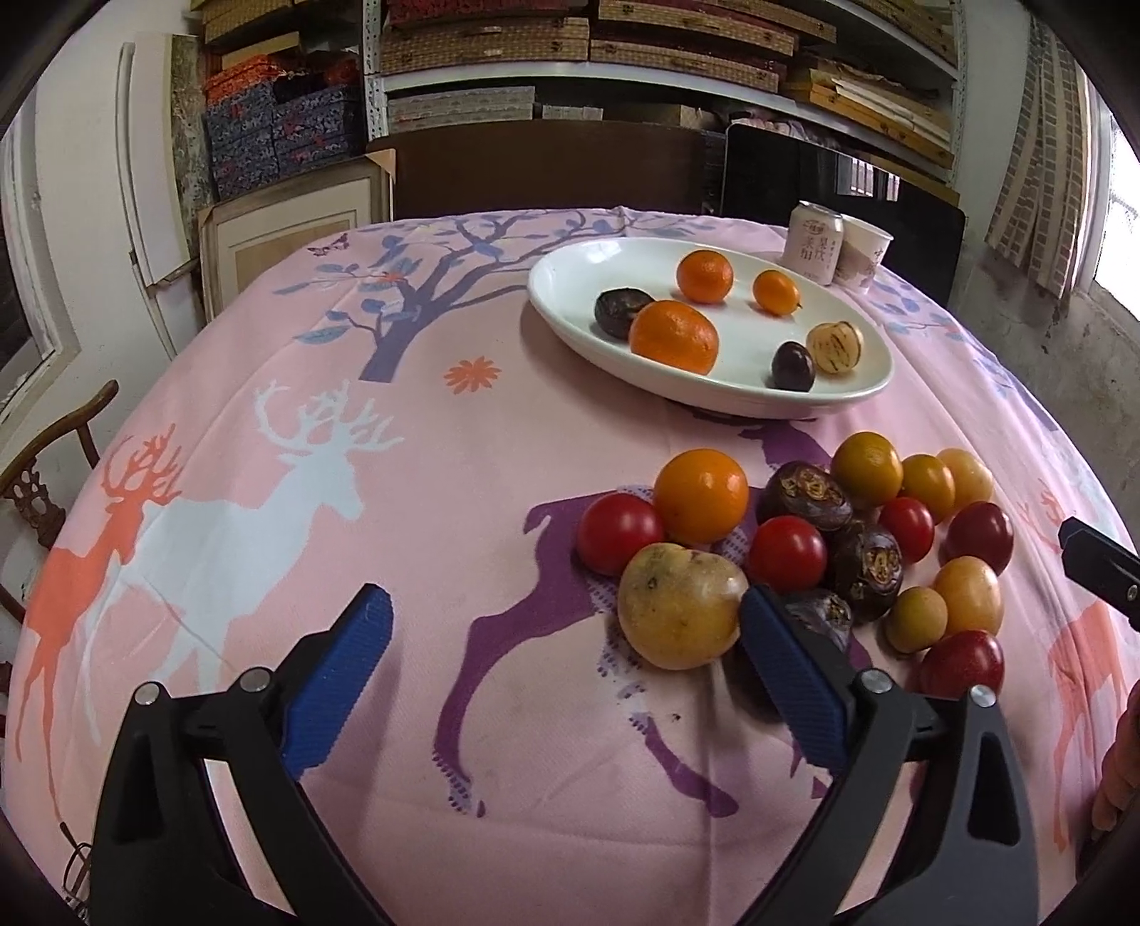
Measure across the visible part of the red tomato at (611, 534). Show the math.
Real size ≈ 3.1 cm
Edges: (581, 559), (650, 504)
Size in the image = sqrt((650 - 581)^2 + (559 - 504)^2) = 88 px
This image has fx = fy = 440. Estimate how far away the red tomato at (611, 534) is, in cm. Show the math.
Distance from the camera = focal length * real size / size in the image = 440 * 3.1 / 88 = 15.5 cm
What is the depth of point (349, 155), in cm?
89.9
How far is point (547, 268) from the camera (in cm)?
28.3
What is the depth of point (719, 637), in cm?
11.3
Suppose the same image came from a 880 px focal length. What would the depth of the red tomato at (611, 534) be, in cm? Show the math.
Distance from the camera = focal length * real size / size in the image = 880 * 3.1 / 88 = 31.0 cm
